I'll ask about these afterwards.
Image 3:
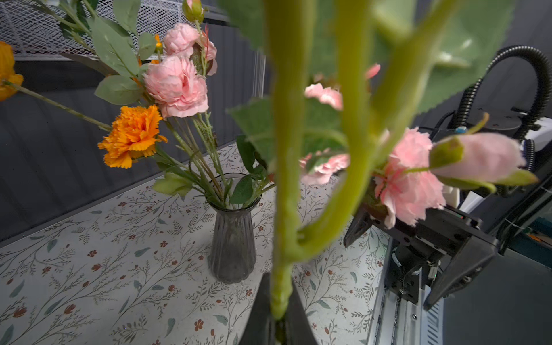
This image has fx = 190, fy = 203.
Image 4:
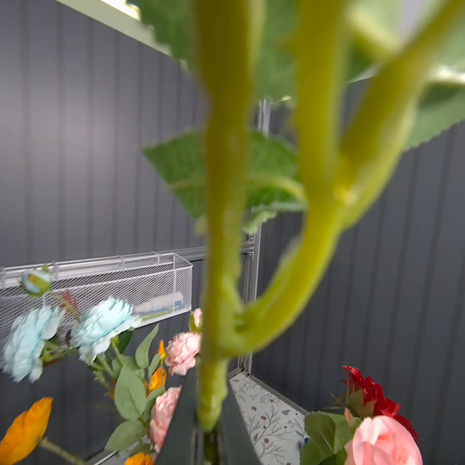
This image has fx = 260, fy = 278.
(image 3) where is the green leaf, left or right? left
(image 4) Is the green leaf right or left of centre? left
